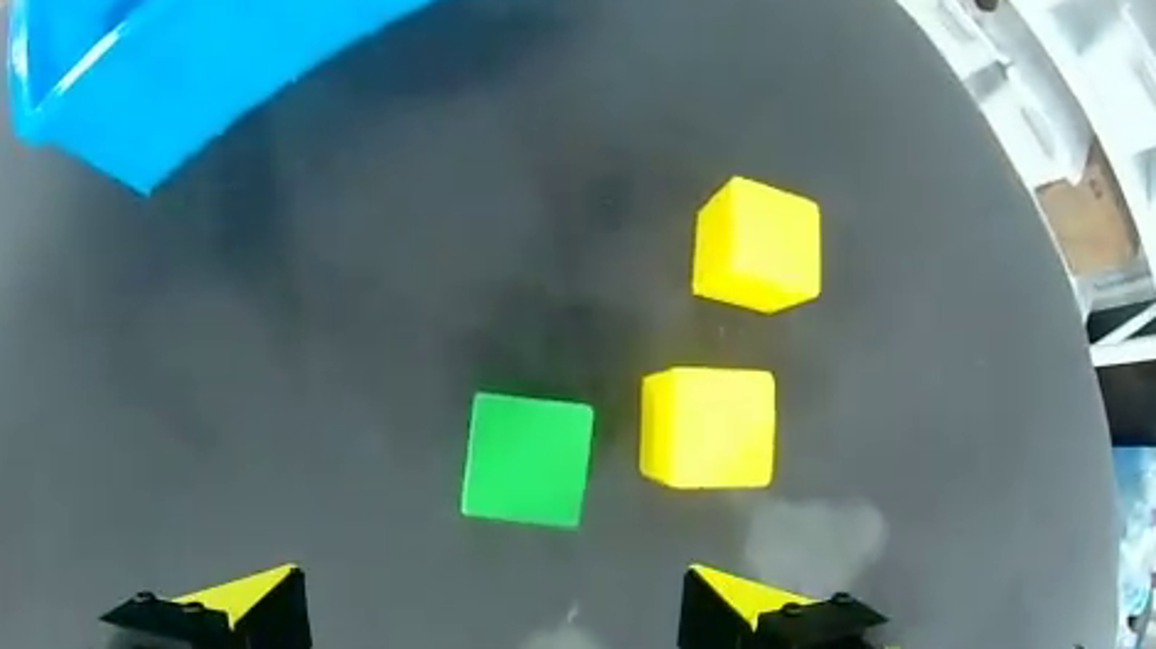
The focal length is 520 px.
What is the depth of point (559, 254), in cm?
15.1
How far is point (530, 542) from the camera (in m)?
0.15
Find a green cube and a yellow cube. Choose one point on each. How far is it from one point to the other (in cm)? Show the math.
Green cube: pixel (527, 465), depth ≈ 12.1 cm
Yellow cube: pixel (756, 239), depth ≈ 12.2 cm
Offset in the image plane ≈ 8.3 cm
Depth offset = 12.2 − 12.1 = 0.1 cm
Straight-line distance = √(offset in the image plane² + depth offset²) = √(8.3² + 0.1²) = 8.3 cm
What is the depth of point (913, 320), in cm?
14.8
